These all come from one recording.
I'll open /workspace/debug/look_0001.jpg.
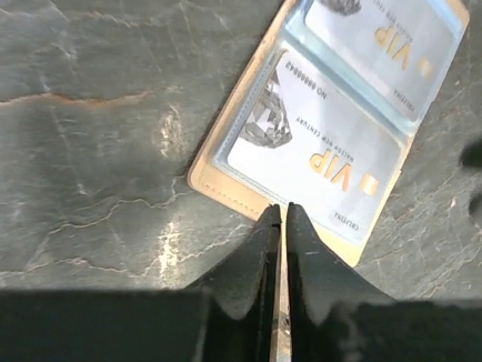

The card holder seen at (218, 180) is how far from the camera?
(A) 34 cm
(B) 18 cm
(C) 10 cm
B
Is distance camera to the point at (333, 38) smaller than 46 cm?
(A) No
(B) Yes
B
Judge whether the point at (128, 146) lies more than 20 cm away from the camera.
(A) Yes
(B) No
B
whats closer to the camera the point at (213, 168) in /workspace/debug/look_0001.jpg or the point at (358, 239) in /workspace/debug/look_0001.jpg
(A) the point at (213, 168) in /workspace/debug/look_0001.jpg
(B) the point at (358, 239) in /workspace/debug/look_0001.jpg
A
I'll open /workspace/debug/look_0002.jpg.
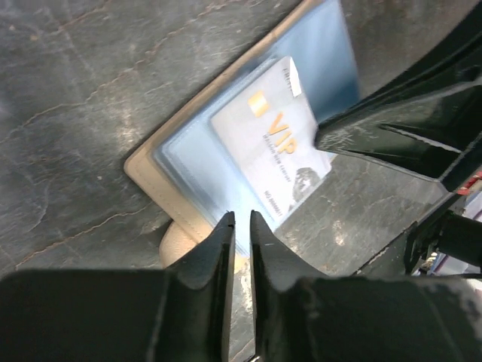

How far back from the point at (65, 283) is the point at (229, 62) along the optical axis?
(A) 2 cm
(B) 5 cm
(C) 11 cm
C
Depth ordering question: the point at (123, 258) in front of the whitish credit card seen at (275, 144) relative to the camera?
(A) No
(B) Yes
B
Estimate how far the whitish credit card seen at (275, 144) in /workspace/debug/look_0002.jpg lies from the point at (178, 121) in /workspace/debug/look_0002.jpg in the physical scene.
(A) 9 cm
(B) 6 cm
B
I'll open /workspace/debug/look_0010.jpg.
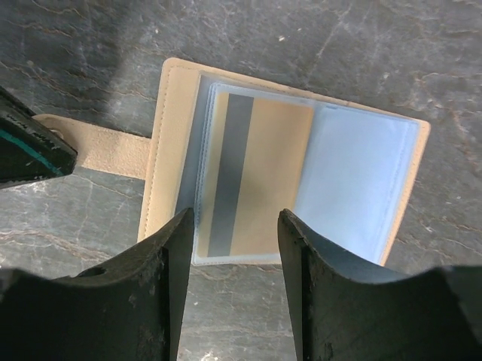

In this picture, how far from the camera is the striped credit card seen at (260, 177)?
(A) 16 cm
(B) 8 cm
A
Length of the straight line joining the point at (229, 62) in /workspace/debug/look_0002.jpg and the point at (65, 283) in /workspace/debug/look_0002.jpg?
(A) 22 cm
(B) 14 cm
B
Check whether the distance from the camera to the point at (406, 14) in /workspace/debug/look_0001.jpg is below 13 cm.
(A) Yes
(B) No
B
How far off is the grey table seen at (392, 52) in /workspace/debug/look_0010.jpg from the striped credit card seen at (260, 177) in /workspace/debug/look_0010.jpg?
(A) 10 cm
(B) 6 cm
A
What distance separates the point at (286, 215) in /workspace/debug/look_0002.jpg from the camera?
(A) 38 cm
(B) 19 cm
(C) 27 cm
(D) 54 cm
B
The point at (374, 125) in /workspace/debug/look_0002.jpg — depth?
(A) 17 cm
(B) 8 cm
A
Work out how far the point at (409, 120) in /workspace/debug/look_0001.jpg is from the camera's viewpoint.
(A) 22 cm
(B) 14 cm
A
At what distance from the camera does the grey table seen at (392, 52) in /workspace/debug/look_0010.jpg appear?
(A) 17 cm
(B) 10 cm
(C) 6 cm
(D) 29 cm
A
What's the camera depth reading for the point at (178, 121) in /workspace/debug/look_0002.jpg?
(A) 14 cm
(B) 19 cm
A
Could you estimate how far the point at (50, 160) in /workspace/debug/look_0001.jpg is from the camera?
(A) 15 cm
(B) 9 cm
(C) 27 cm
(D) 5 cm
A
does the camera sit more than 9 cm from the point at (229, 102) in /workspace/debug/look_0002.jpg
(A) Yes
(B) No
A
